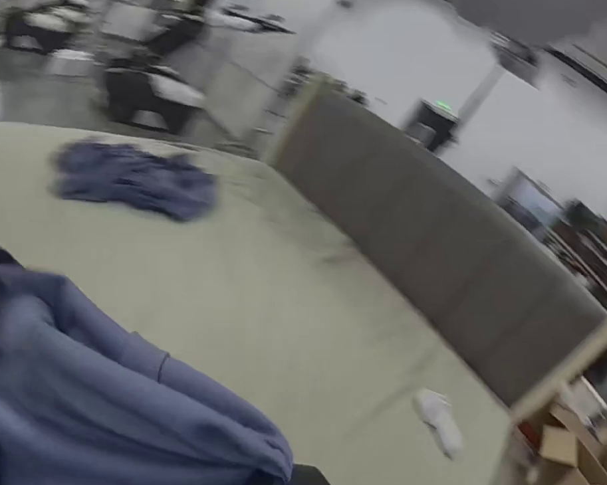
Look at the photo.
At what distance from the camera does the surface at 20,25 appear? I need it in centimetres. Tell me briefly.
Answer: Close to 245.5 centimetres.
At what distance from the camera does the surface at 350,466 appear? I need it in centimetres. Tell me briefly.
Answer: Close to 42.5 centimetres.
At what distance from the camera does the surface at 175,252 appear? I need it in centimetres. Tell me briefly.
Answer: Close to 60.8 centimetres.
